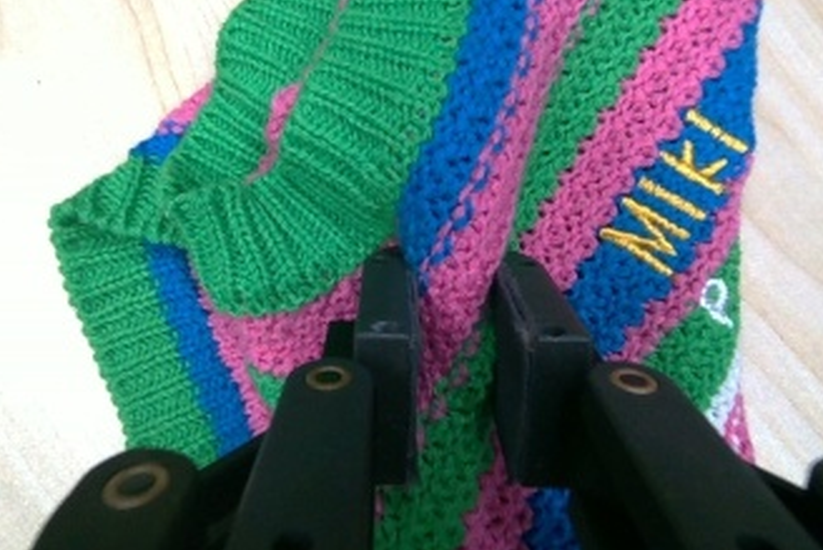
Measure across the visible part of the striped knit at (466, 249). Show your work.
True size: about 11.6 cm
Opposite edges: (56, 249), (738, 249)
Apparent size = 738 - 56 = 682 px
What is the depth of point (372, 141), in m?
0.086
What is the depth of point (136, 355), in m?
0.089
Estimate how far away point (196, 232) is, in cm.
8.9
